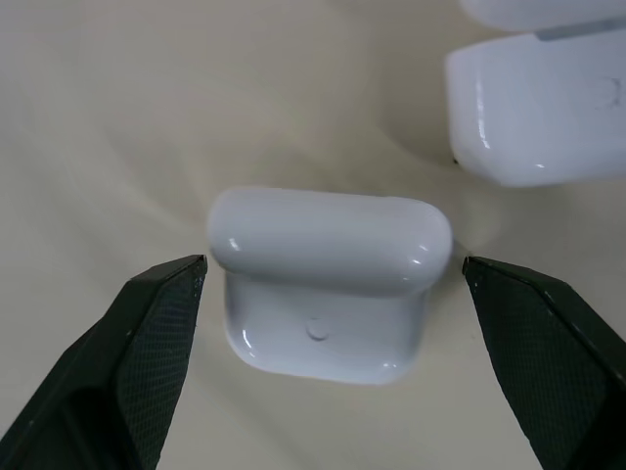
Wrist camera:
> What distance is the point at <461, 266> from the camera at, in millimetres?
99 millimetres
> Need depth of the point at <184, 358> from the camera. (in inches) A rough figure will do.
3 inches
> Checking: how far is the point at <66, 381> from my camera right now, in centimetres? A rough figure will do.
6 centimetres
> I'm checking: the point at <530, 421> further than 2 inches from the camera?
yes
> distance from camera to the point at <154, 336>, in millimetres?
68 millimetres
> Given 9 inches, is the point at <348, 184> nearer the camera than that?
yes
